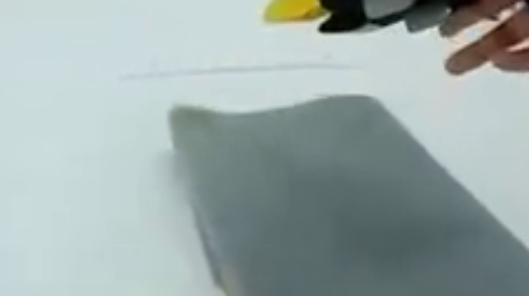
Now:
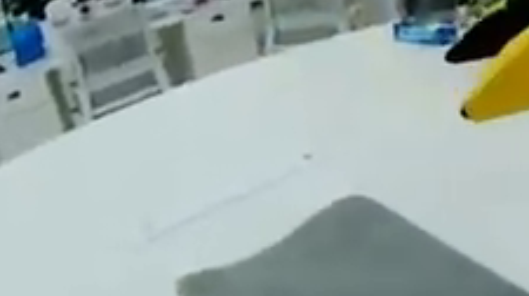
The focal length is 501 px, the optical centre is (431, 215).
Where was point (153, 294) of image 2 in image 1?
[143, 124]
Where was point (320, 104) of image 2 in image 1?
hidden
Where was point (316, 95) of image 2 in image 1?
hidden
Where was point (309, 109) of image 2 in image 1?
hidden
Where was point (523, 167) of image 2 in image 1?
out of view
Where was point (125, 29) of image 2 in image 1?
out of view
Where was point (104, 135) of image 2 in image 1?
out of view
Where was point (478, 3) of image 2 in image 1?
out of view
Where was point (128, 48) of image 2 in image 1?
out of view
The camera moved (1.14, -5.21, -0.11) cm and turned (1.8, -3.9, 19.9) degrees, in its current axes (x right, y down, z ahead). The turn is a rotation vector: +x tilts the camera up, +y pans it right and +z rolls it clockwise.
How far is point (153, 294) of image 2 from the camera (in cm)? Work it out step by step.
In image 1: (143, 124)
Lens distortion: too large to triangulate
Depth ≈ 37.1 cm
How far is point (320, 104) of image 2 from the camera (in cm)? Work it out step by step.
In image 1: hidden, so can't triangulate
Depth ≈ 73.0 cm
